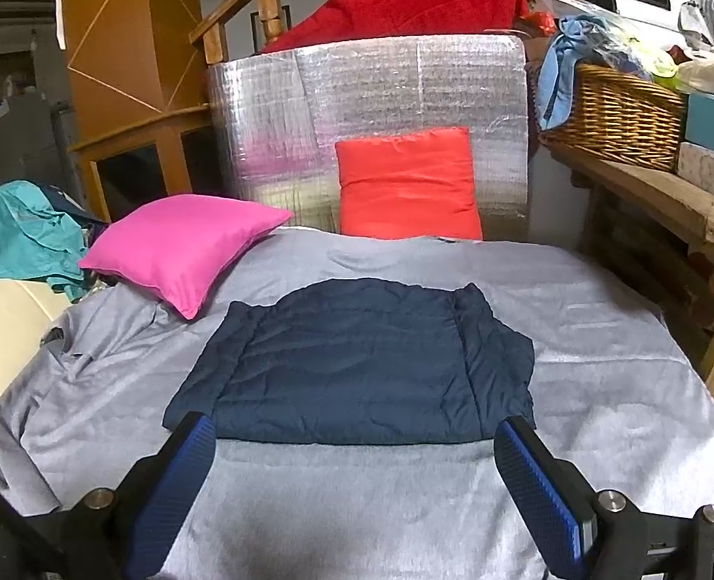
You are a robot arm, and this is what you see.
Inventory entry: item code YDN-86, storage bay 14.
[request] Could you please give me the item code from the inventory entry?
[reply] YDN-86
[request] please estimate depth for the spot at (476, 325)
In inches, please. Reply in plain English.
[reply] 22.5 inches from the camera.
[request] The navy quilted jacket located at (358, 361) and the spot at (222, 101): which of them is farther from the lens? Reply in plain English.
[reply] The spot at (222, 101), by depth.
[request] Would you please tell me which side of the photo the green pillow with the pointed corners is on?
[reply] The pillow with the pointed corners is on the left, but it is pink rather than green.
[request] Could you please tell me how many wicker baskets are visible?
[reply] There is one wicker basket visible.
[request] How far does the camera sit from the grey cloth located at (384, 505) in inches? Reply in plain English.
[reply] Its depth is about 15.5 inches.
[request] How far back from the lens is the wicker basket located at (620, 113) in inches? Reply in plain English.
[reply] The depth is 26.2 inches.
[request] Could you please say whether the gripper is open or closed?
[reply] It is open.
